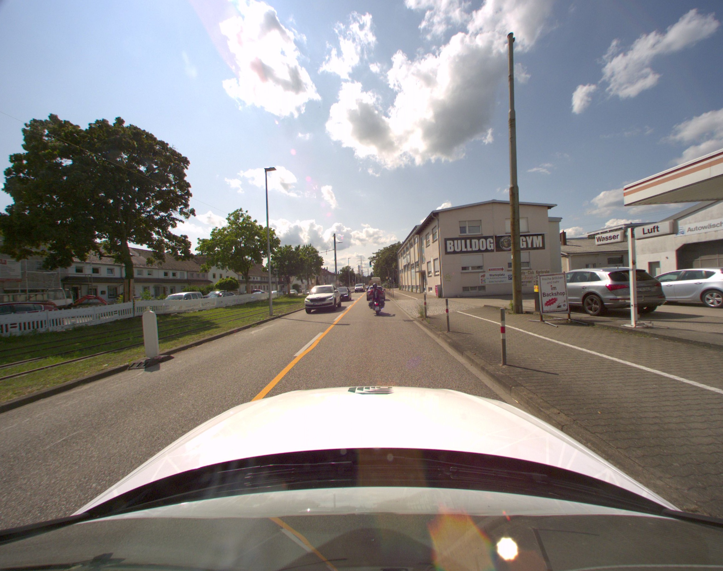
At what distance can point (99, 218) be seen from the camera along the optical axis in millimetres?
15718

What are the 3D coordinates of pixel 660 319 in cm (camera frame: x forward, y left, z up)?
(796, -864, -102)

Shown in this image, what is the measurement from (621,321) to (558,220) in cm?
3148

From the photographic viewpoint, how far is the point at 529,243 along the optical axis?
23.4 meters

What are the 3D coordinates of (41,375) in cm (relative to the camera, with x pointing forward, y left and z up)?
(561, 675, -188)

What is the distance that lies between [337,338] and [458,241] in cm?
1858

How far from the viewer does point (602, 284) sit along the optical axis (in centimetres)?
903

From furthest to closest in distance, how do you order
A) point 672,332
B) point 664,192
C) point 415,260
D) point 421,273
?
point 415,260
point 421,273
point 664,192
point 672,332

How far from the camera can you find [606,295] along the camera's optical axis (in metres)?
8.88

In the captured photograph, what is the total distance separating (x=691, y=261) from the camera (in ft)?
64.7

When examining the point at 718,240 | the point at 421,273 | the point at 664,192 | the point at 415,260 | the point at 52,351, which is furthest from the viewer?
the point at 415,260

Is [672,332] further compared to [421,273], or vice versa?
[421,273]

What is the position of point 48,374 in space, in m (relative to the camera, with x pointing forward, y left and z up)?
(5.60, 6.58, -1.86)

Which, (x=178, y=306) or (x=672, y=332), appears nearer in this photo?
(x=672, y=332)

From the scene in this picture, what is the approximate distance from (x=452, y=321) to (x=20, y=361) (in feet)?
41.6

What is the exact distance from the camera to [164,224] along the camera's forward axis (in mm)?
18802

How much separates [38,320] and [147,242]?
27.1 feet

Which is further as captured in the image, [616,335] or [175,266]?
[175,266]

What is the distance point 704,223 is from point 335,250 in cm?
3819

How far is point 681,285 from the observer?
419 inches

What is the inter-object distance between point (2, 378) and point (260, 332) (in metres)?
5.75

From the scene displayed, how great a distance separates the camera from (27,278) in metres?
25.9

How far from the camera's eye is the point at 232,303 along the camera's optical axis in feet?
92.7
